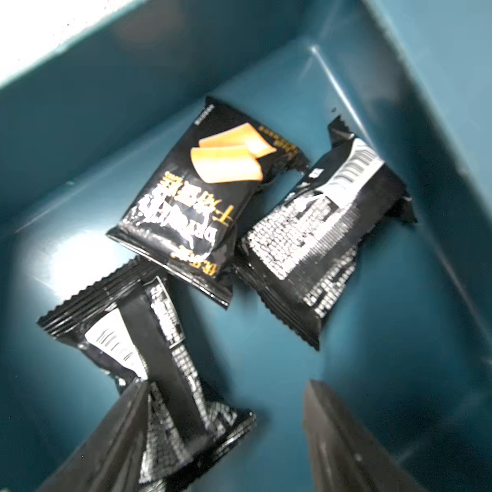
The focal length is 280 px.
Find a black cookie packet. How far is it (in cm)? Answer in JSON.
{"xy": [296, 251], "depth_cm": 10.6}
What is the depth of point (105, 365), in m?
0.10
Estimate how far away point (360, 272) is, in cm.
12.3
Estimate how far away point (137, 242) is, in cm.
10.3
